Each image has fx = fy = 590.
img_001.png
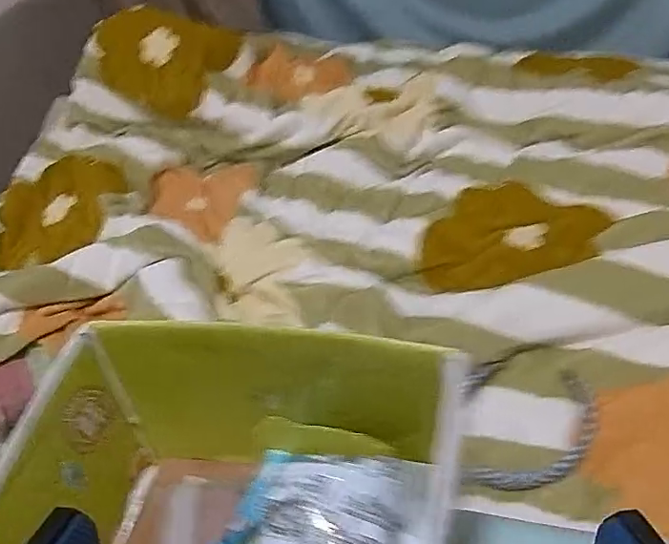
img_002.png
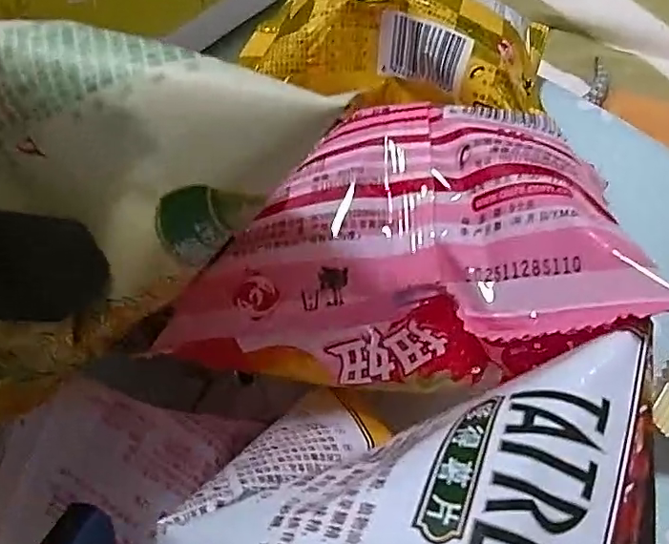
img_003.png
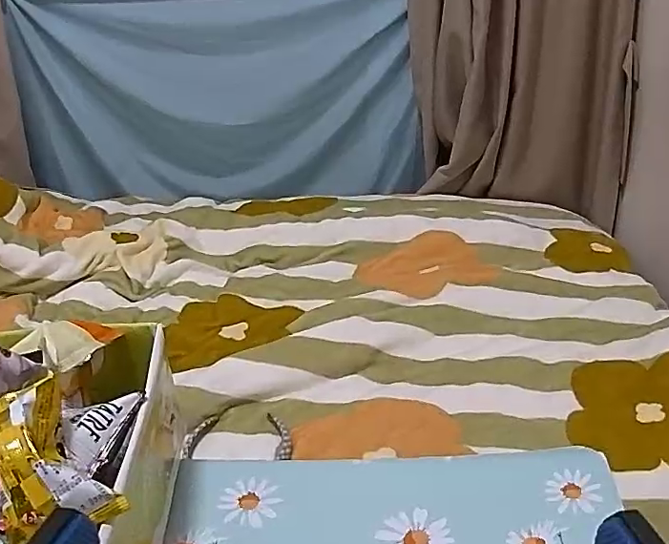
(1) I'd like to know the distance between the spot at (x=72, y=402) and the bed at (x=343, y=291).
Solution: The 3D distance between the spot at (x=72, y=402) and the bed at (x=343, y=291) comes to 0.744 m.
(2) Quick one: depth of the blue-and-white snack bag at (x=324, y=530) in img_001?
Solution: The z-distance from the camera to the blue-and-white snack bag at (x=324, y=530) in img_001 is 0.271 m.
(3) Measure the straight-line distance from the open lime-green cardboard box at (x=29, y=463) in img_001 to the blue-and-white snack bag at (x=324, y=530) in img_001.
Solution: Going straight from the open lime-green cardboard box at (x=29, y=463) in img_001 to the blue-and-white snack bag at (x=324, y=530) in img_001 covers 0.190 m.
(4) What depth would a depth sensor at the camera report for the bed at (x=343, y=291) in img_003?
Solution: The picture puts the bed at (x=343, y=291) in img_003 at a depth of 1.095 m.
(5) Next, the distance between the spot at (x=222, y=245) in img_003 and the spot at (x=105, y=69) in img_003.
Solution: The segment joining the spot at (x=222, y=245) in img_003 and the spot at (x=105, y=69) in img_003 has a length of 0.732 m.
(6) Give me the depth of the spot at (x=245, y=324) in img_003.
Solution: The estimated depth of the spot at (x=245, y=324) in img_003 from the camera is 1.005 m.
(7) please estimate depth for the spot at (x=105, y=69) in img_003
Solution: The z-distance from the camera to the spot at (x=105, y=69) in img_003 is 1.522 m.
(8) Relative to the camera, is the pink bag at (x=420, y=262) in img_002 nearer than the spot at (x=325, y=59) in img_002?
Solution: Yep
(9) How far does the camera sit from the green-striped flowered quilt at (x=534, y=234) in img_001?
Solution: The picture puts the green-striped flowered quilt at (x=534, y=234) in img_001 at a depth of 0.738 m.
